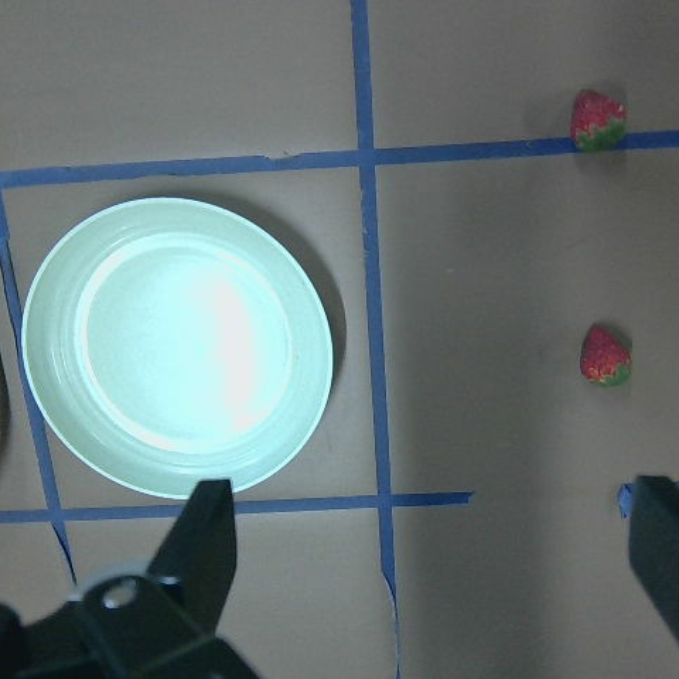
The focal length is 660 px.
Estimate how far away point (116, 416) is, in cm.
44.8
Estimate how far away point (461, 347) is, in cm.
44.2
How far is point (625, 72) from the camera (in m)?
0.395
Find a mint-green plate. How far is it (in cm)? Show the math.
Pixel: (178, 333)
Opposite edges: (25, 367), (327, 325)
Apparent span = √((327 − 25)² + (367 − 325)²) = 305 px
Actual span ≈ 19.5 cm
Distance = focal length × actual span ÷ apparent span = 660 × 19.5 ÷ 305 = 42.2 cm
